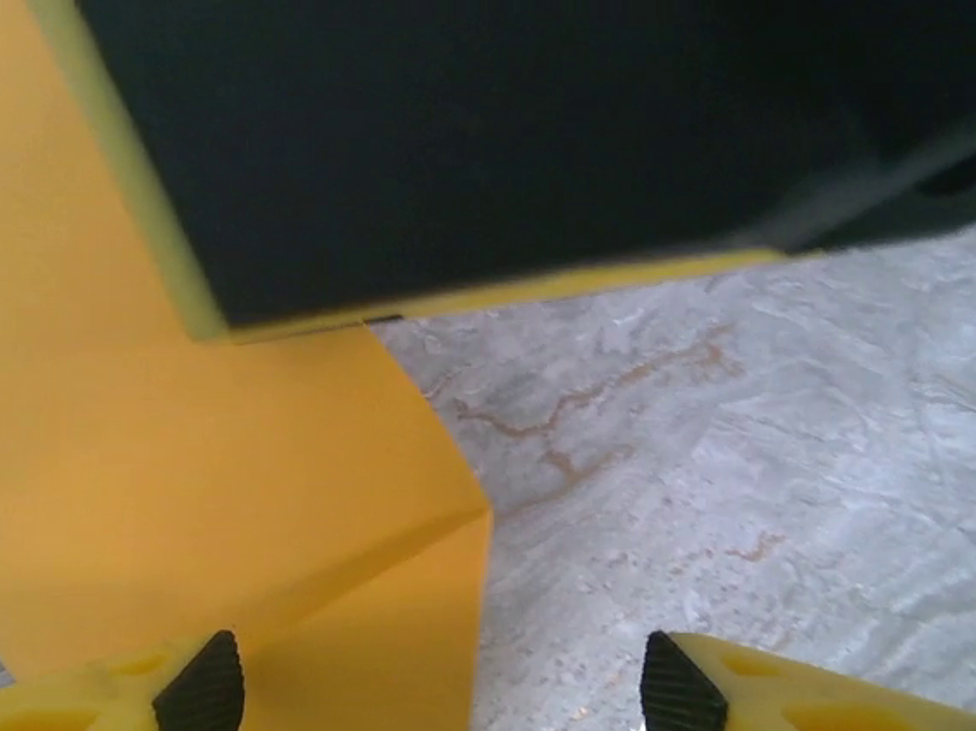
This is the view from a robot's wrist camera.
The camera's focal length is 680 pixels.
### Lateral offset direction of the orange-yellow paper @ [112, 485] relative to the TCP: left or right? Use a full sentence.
The lateral correction needed for the orange-yellow paper @ [112, 485] is to the left.

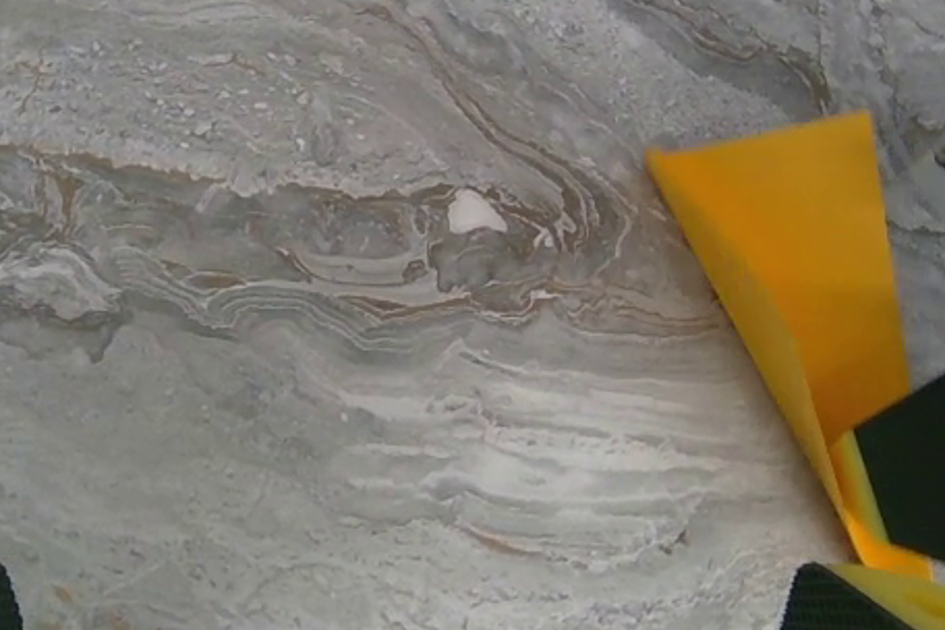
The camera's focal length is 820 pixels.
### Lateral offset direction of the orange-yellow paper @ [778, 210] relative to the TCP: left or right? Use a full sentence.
The lateral correction needed for the orange-yellow paper @ [778, 210] is to the right.

